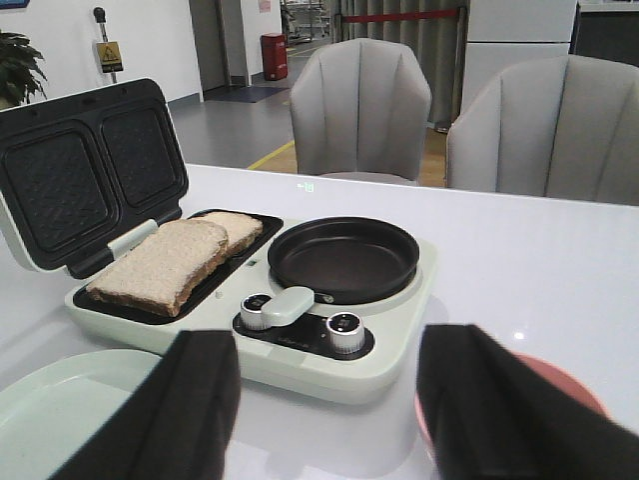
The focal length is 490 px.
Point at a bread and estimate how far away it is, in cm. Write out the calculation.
Pixel: (154, 279)
Opposite edges: (125, 305), (218, 225)
Apparent size = √((218 - 125)² + (305 - 225)²) = 123 px
Actual size ≈ 13.3 cm
Distance from the camera = focal length × actual size / apparent size = 490 × 13.3 / 123 = 53.0 cm
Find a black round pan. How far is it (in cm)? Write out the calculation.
Pixel: (353, 260)
Opposite edges: (269, 261), (417, 261)
Apparent size = 417 - 269 = 148 px
Actual size ≈ 15.7 cm
Distance from the camera = focal length × actual size / apparent size = 490 × 15.7 / 148 = 52.0 cm
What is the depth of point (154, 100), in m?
0.647
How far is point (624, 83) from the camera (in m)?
1.113
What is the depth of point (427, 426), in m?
0.103
